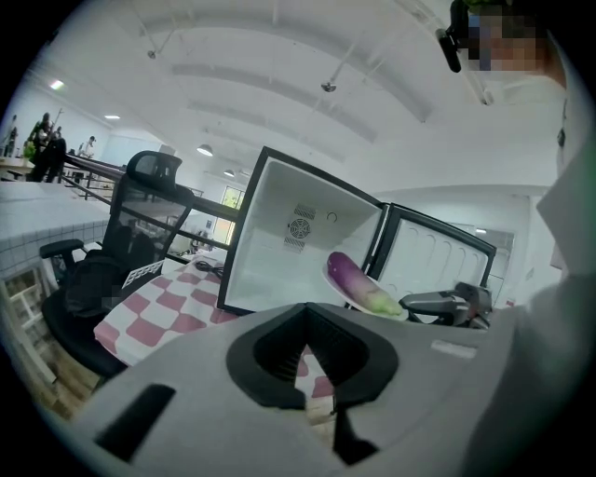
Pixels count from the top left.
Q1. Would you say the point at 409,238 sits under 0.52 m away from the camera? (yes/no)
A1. Yes

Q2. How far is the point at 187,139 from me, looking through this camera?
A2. 355.7 cm

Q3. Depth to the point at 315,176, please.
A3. 36.5 cm

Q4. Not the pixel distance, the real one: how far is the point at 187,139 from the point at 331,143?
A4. 491.9 cm

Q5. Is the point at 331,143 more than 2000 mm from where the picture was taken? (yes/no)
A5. Yes

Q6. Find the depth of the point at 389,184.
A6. 239.5 cm

